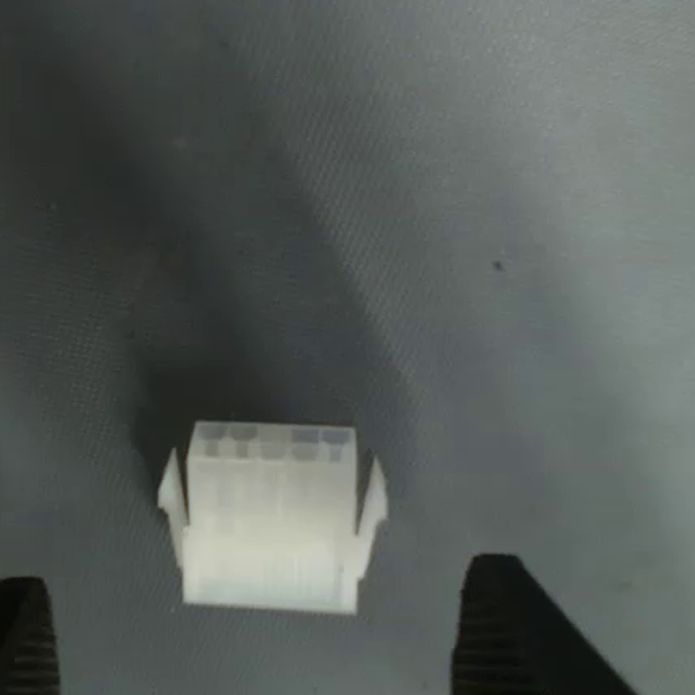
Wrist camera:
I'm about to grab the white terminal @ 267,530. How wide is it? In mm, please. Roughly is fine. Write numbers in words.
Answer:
thirty millimetres
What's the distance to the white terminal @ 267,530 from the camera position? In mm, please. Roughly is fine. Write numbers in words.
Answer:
one hundred thirty-three millimetres
